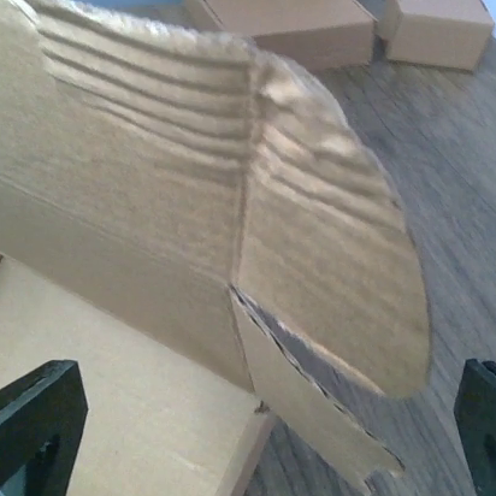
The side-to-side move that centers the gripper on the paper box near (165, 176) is 2 cm to the left.
